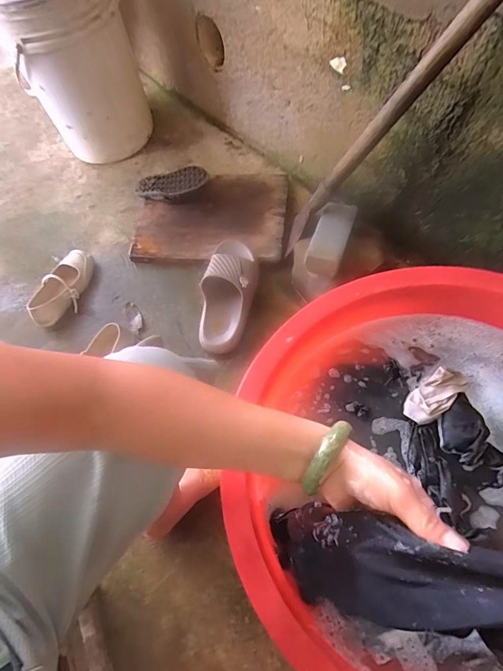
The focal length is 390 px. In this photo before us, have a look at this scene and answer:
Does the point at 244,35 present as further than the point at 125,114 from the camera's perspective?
No

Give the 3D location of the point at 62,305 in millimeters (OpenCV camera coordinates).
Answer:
(-422, -59, 871)

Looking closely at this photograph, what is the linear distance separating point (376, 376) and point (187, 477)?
375mm

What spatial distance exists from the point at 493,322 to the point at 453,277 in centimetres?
12.0

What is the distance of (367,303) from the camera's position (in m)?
0.698

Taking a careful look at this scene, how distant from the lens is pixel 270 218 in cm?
98.2

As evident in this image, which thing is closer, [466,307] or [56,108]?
[466,307]

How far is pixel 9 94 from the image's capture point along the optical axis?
1.179 meters

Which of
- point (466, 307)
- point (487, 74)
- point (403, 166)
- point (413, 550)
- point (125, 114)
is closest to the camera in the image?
point (413, 550)

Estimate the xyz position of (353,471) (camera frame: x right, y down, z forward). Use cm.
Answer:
(8.3, 11.2, 30.2)

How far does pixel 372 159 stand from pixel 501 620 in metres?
0.833

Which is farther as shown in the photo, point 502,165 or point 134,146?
point 134,146

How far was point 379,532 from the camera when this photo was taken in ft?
0.931

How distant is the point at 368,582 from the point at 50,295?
824mm

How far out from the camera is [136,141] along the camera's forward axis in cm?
108.2

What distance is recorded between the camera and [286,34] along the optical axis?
33.31 inches

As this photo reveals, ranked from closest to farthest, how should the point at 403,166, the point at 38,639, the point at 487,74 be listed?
the point at 38,639 → the point at 487,74 → the point at 403,166

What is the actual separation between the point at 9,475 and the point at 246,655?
48.5cm

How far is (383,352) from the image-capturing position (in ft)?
2.317

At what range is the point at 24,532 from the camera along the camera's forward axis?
0.346m

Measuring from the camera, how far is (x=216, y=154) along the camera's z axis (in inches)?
45.21

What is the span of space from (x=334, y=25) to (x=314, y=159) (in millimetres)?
258

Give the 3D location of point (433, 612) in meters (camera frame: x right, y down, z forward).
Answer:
(0.123, 0.188, 0.241)
